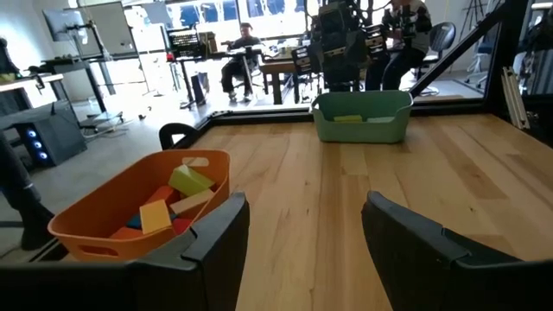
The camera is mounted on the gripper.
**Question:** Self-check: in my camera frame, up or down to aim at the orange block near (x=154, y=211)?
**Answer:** down

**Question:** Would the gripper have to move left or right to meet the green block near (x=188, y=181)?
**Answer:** left

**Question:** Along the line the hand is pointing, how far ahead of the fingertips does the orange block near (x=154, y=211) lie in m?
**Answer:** 0.180 m

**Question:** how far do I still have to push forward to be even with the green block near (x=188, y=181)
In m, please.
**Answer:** 0.264 m

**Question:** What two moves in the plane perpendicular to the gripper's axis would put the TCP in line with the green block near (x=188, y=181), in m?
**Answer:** left by 0.139 m, down by 0.111 m

